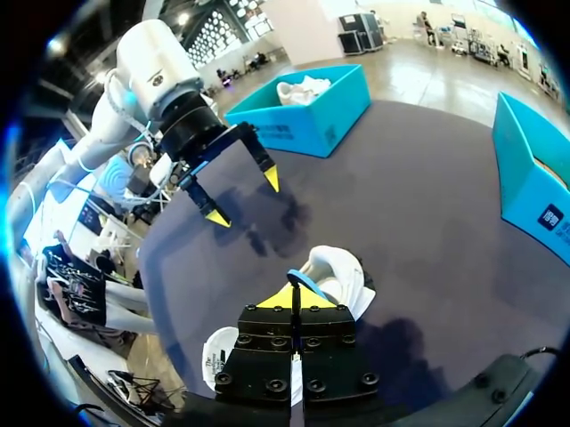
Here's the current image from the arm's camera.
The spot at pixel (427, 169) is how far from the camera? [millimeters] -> It's about 301 millimeters away.
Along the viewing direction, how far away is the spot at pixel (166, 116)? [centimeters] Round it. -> 17 centimeters, roughly.
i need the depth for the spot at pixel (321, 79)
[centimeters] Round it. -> It's roughly 49 centimeters from the lens.
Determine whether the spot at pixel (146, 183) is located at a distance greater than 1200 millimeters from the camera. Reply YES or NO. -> YES
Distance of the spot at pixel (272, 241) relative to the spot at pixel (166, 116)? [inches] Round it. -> roughly 11 inches
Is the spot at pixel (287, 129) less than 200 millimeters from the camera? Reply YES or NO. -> NO
